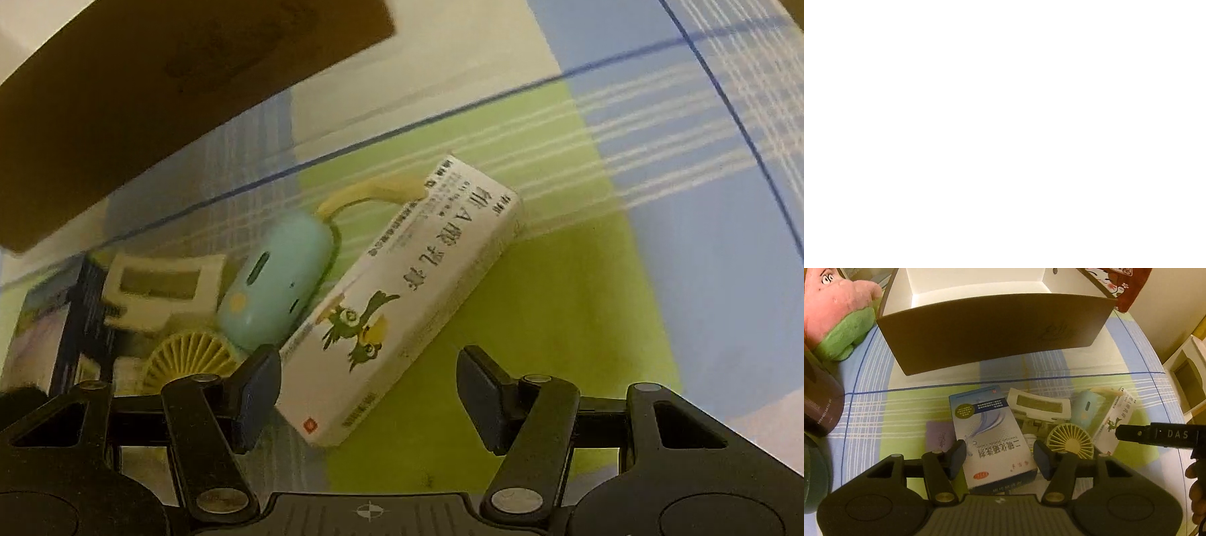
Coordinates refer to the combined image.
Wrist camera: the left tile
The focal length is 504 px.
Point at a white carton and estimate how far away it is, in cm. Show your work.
Position in the image: (405, 301)
Endpoints: (289, 423), (495, 180)
Size in the image = sqrt((495 - 289)^2 + (423 - 180)^2) = 319 px
True size: about 12.6 cm
Depth = focal length * true size / size in the image = 504 * 12.6 / 319 = 19.9 cm
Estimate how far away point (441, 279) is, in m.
0.19
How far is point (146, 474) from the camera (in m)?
0.21
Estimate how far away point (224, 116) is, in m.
0.29
